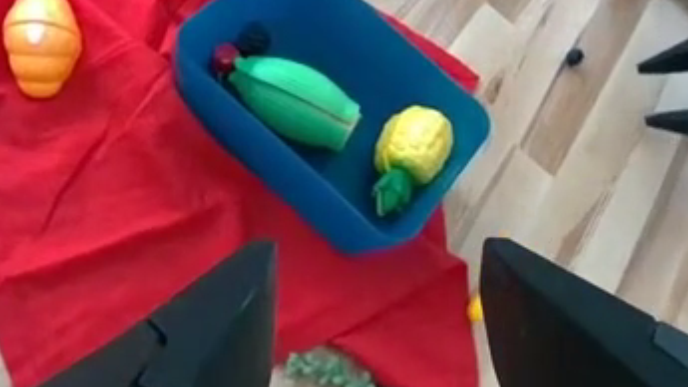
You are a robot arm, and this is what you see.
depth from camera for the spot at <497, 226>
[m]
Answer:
Approx. 0.500 metres.
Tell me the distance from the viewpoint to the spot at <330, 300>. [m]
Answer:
Approx. 0.424 metres.
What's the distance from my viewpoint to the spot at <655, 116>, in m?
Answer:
Approx. 0.587 metres.
